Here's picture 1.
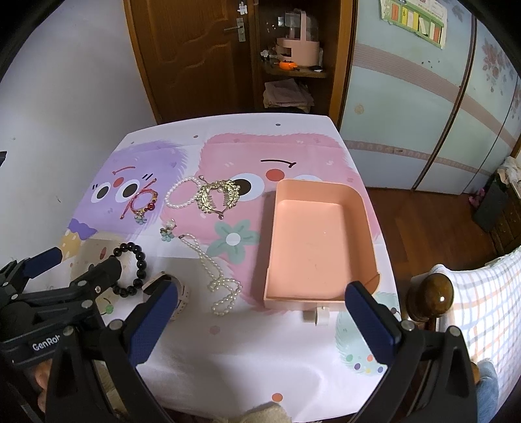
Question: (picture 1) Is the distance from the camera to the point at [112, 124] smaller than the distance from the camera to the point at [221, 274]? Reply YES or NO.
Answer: NO

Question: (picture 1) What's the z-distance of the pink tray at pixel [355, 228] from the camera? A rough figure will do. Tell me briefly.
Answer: Roughly 27 cm.

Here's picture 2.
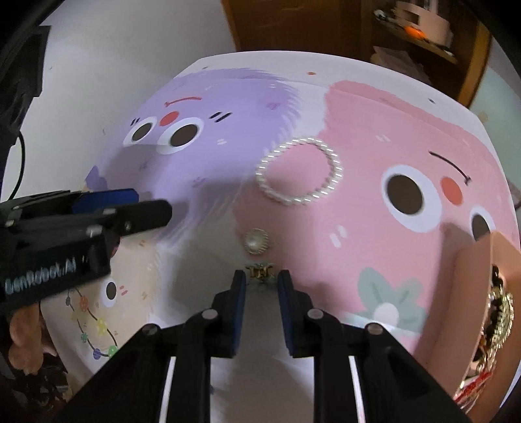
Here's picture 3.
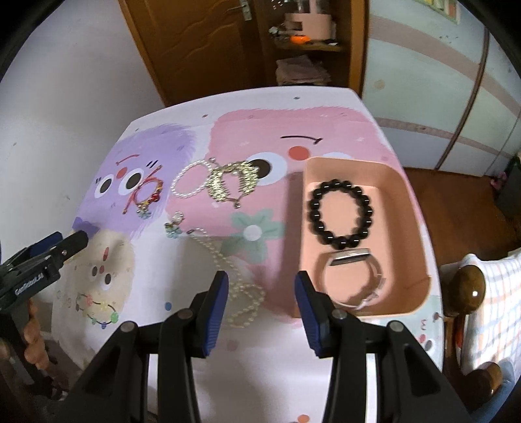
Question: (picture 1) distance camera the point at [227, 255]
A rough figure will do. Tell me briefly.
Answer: Depth: 27 cm.

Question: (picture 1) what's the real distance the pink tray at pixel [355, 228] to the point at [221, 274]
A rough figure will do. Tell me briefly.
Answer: About 20 cm.

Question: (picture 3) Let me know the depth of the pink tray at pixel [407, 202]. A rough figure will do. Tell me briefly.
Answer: 18 cm.

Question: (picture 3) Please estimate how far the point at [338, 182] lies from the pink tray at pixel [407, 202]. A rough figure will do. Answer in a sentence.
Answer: My estimate is 9 cm.

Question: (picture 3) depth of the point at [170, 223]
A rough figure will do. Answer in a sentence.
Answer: Its depth is about 26 cm.

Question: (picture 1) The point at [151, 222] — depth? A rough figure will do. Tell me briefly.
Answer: About 31 cm.

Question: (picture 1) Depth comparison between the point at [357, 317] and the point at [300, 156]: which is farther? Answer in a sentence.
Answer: It's the point at [300, 156].

